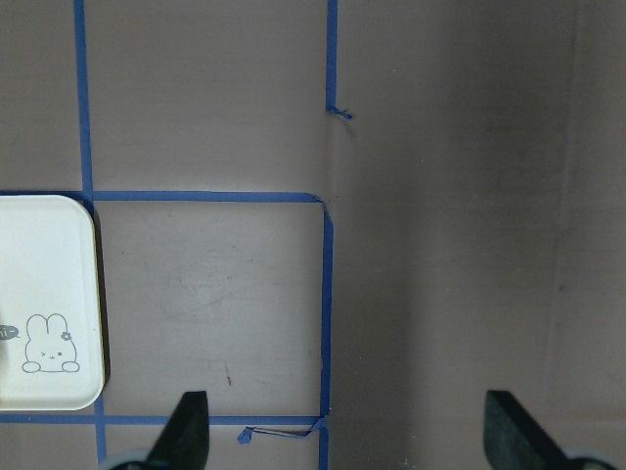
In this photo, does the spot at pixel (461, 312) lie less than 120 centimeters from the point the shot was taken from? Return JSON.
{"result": true}
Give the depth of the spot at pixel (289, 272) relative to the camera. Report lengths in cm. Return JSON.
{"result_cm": 46.6}
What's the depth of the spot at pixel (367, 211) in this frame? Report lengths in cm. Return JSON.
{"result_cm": 45.8}
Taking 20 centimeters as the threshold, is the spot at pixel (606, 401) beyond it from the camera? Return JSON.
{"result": true}
